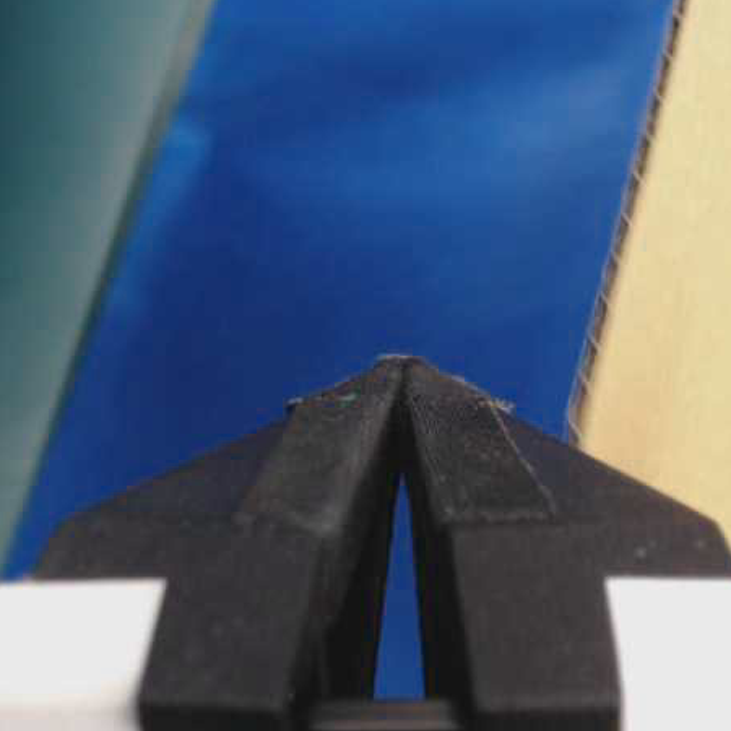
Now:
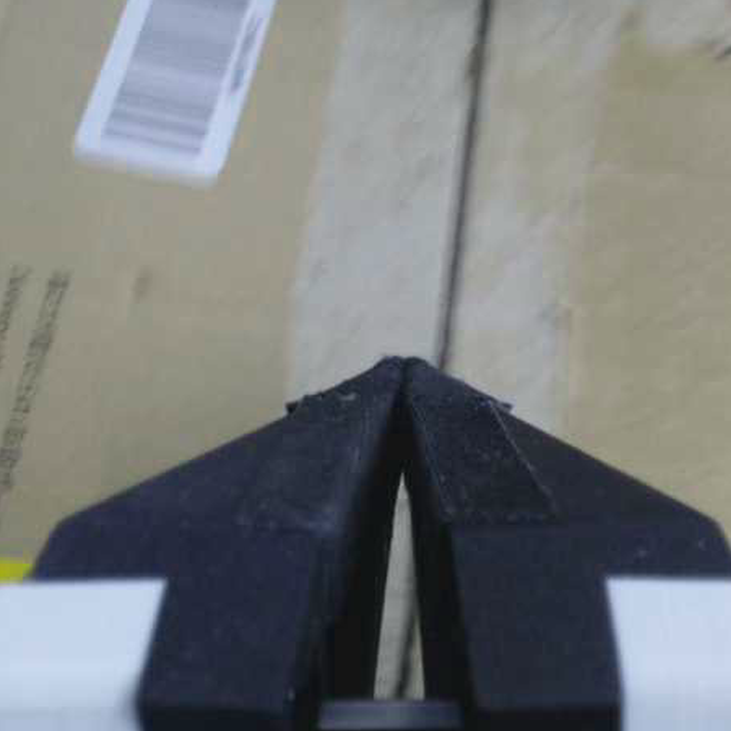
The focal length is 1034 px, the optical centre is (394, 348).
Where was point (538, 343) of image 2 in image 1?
out of view
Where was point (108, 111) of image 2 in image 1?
out of view
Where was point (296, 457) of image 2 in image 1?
on the gripper
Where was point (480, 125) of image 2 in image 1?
out of view
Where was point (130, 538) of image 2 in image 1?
on the gripper
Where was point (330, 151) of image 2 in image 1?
out of view
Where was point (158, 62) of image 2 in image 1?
out of view
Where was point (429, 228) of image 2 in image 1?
out of view
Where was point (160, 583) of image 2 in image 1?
on the gripper
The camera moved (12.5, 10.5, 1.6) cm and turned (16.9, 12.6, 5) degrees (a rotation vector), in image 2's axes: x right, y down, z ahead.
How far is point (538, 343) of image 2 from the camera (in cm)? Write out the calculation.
Match in image 1: out of view, so can't triangulate
Estimated depth ≈ 19.6 cm
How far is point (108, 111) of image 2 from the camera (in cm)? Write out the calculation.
Match in image 1: out of view, so can't triangulate
Estimated depth ≈ 20.7 cm
